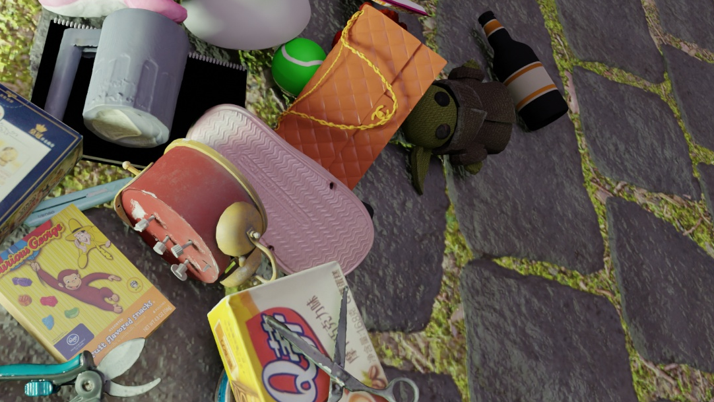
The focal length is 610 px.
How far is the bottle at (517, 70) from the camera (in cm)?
85.6
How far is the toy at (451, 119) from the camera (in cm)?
73.7
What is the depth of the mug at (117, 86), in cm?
57.2
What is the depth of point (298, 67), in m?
0.66
